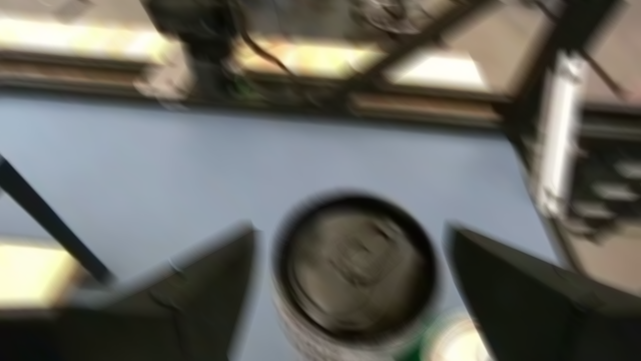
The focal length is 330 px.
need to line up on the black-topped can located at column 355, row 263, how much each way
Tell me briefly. 0.001 metres to the right and 0.007 metres down.
